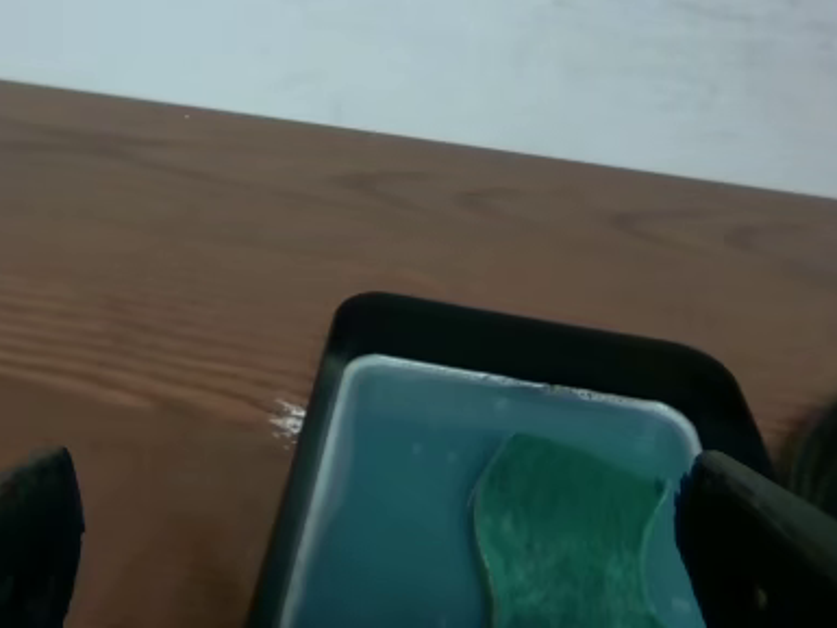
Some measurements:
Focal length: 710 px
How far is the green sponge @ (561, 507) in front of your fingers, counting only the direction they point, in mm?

Approximately 120 millimetres.

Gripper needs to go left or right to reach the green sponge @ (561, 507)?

Right.

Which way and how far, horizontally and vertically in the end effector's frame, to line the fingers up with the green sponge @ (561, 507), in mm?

68 millimetres right, 133 millimetres down.

